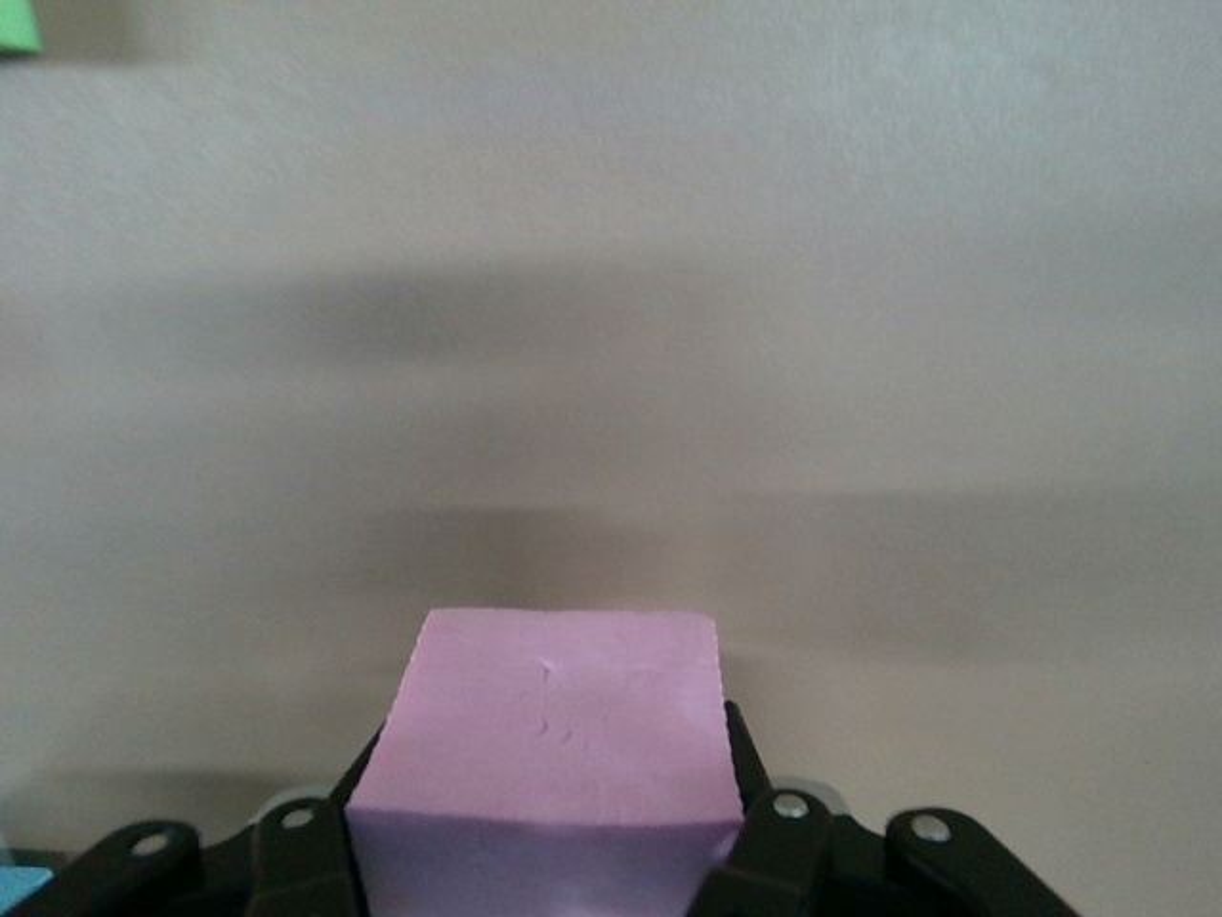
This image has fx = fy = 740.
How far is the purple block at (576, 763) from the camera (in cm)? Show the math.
Actual span ≈ 6.2 cm
Endpoints: (369, 763), (730, 763)
Apparent span = 730 − 369 = 361 px
Depth = focal length × actual span / apparent span = 740 × 6.2 / 361 = 12.7 cm
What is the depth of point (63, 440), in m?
0.279
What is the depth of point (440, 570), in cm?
28.5
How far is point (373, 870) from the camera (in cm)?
11.8
